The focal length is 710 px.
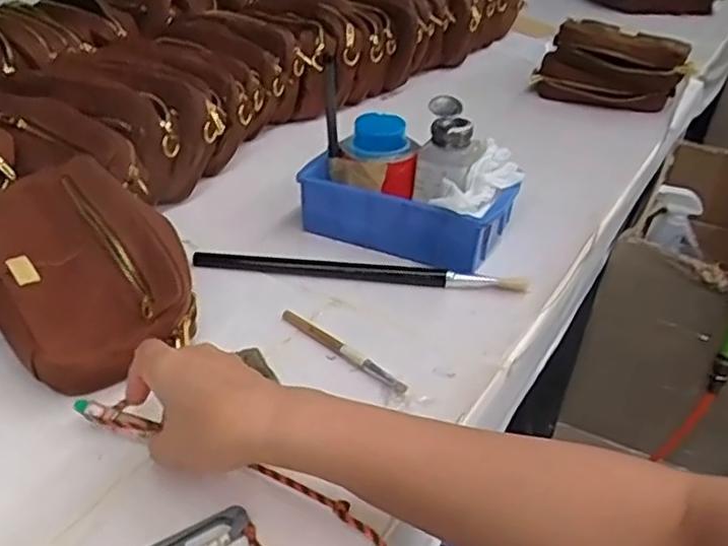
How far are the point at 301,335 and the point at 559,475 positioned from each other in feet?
0.860

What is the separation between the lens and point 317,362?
548 millimetres

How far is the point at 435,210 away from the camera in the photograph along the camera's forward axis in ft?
2.100

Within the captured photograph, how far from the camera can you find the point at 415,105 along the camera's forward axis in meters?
1.130

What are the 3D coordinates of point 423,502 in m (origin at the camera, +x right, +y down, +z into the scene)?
(0.032, 0.122, 0.374)

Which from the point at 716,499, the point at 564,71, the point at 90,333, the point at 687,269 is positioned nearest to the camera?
the point at 716,499

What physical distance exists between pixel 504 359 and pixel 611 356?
0.441m

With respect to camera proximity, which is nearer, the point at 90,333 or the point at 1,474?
the point at 1,474

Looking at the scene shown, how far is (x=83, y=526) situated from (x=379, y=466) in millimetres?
179

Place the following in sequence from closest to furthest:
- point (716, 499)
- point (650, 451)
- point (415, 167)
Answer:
point (716, 499) → point (415, 167) → point (650, 451)

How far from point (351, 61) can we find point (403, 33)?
0.405 feet

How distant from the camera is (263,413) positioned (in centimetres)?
37.9

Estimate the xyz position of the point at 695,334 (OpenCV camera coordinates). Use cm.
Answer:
(42.2, 7.8, 90.0)

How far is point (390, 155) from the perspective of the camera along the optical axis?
72.4cm

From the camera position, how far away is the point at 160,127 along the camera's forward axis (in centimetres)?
71.8

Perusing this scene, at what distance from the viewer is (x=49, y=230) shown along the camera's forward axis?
54.3cm

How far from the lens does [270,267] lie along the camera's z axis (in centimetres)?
64.4

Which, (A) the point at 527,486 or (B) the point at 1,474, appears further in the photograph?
(B) the point at 1,474

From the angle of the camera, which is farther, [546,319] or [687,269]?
[687,269]

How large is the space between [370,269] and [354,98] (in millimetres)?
489

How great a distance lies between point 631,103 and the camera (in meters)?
1.178

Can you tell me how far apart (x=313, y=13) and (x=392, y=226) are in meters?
0.500

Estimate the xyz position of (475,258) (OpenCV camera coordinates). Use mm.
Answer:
(105, -14, 661)
